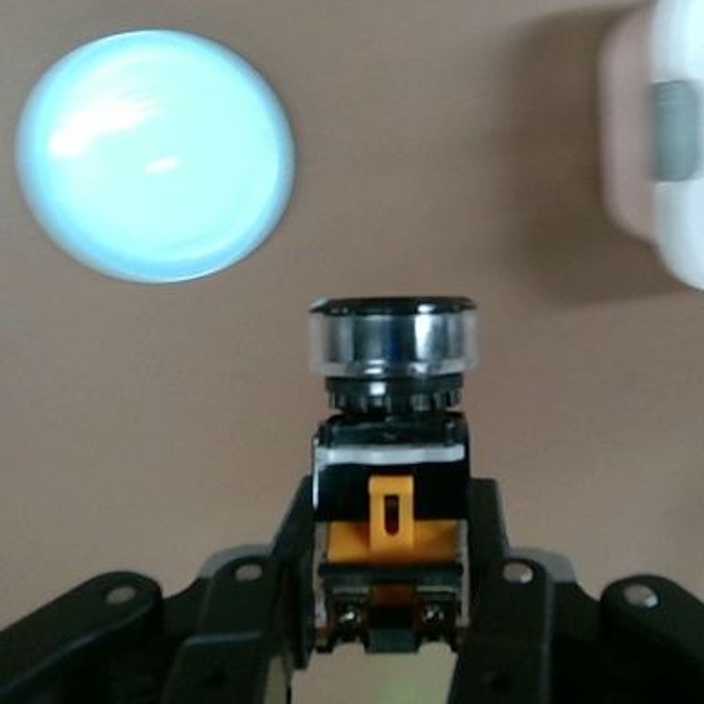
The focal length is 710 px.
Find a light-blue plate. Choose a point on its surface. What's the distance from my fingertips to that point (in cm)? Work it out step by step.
Where the fingertips would meet: pixel (398, 542), depth: about 16.4 cm
Light-blue plate: pixel (155, 153), depth: about 53.6 cm
Ahead = object depth - fingertip depth = 53.6 - 16.4 = 37.2 cm
Right of the fingertips: about -20.8 cm
Down from the fingertips: about -15.5 cm
Total distance = sqrt(ahead^2 + right^2 + down^2) = sqrt(37.2^2 + (-20.8)^2 + (-15.5)^2) = 45.4 cm
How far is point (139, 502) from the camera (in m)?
0.59
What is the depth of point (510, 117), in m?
0.60
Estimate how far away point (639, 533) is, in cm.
71.3
